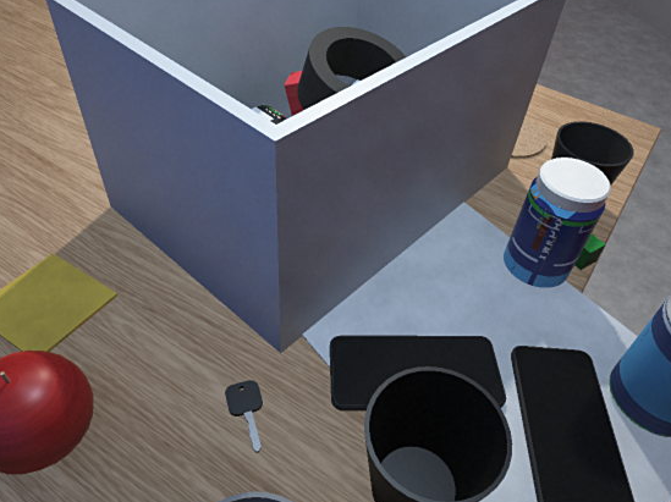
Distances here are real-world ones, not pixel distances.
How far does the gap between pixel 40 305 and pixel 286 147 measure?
0.998 ft

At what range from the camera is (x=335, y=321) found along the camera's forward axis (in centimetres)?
50.8

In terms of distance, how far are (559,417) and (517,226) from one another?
178 millimetres

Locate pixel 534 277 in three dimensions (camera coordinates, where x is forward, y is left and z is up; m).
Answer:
(0.536, -0.191, -0.026)

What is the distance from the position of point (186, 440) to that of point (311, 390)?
0.10 m

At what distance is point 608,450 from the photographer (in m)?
0.43

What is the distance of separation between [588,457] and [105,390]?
14.96 inches

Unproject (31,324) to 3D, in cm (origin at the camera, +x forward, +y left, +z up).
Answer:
(48.7, 26.1, -6.3)

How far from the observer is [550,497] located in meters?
0.40

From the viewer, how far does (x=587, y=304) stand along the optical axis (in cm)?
53.9

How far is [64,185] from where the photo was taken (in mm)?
618

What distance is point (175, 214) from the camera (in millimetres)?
487

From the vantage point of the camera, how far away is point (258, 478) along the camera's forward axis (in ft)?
1.34

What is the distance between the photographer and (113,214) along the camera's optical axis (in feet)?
1.94

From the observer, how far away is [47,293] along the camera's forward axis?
511mm

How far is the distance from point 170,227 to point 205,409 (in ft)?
0.55

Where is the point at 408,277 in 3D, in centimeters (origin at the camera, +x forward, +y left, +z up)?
(55.0, -7.2, -2.6)
